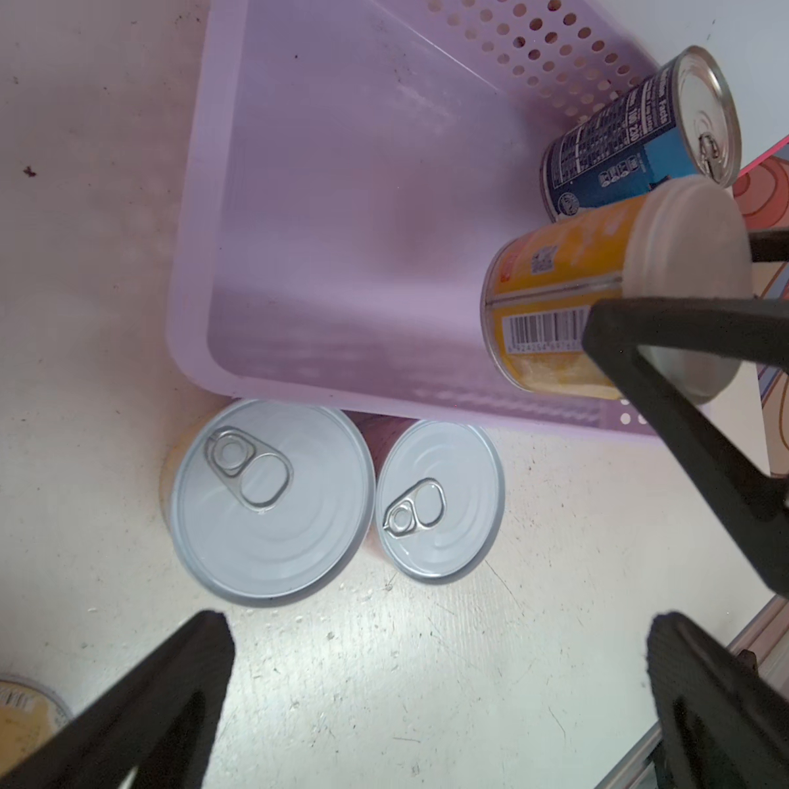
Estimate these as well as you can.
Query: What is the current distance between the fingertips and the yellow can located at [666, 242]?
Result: About 11.9 cm
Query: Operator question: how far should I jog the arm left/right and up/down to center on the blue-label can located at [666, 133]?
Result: 14.3 cm to the right, 9.7 cm up
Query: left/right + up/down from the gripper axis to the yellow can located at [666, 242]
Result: 6.8 cm to the right, 6.5 cm up
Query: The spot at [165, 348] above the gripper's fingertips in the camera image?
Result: Yes
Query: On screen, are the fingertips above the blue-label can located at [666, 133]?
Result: No
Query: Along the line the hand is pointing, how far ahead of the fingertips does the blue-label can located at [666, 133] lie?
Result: About 25.1 cm
